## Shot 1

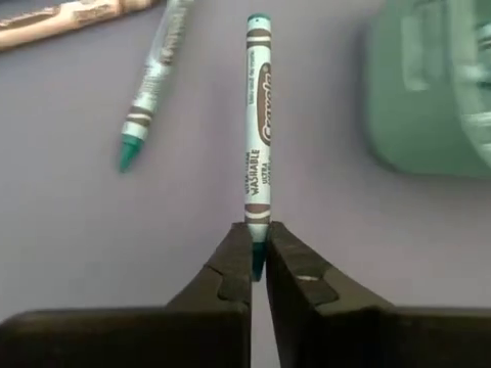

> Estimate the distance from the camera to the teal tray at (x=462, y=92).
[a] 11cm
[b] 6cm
a
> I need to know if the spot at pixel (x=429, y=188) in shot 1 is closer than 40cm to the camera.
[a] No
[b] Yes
b
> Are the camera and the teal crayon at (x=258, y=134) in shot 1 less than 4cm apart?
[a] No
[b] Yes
a
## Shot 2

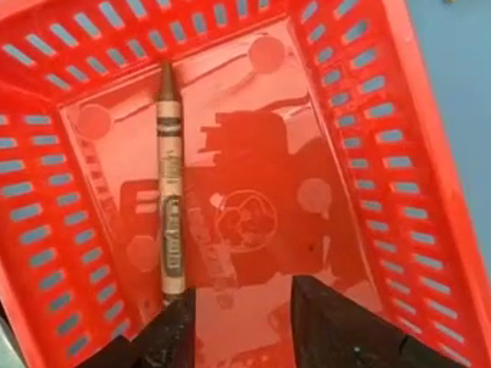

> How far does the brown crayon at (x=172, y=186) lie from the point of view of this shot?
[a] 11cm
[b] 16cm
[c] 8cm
b
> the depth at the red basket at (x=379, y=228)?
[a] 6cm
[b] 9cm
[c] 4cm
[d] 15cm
d
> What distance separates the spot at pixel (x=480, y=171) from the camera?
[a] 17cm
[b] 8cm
a
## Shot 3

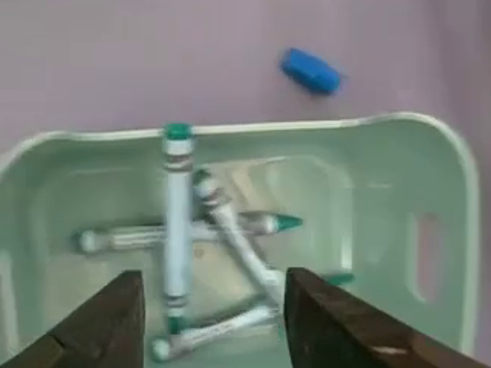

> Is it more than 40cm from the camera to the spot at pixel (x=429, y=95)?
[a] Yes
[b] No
b
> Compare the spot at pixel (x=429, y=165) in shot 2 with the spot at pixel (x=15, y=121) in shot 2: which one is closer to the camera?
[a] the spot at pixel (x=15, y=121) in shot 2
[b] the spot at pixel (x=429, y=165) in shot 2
b
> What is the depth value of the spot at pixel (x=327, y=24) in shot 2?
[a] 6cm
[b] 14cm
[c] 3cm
b
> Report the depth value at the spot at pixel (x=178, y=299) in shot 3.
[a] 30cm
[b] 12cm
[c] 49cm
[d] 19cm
d
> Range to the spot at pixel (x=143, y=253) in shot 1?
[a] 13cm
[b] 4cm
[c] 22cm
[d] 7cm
a
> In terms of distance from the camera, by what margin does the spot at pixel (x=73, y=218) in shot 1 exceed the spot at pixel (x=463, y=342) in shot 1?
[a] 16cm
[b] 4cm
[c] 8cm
c
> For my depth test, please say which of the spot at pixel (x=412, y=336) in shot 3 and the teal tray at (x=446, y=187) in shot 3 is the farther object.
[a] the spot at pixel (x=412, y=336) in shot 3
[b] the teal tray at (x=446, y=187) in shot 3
b
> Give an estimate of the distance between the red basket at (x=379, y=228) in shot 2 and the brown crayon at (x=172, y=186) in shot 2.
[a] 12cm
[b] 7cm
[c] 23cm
b
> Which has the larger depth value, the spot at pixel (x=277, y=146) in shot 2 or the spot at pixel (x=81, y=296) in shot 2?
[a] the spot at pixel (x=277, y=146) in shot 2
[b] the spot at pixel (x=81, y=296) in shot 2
a
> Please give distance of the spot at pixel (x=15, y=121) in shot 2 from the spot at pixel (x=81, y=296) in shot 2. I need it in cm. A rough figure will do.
6cm
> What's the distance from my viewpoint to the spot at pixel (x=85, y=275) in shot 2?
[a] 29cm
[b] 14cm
b
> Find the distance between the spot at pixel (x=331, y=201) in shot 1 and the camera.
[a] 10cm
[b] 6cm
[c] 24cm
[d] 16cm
d
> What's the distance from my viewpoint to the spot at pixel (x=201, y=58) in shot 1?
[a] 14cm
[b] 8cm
a
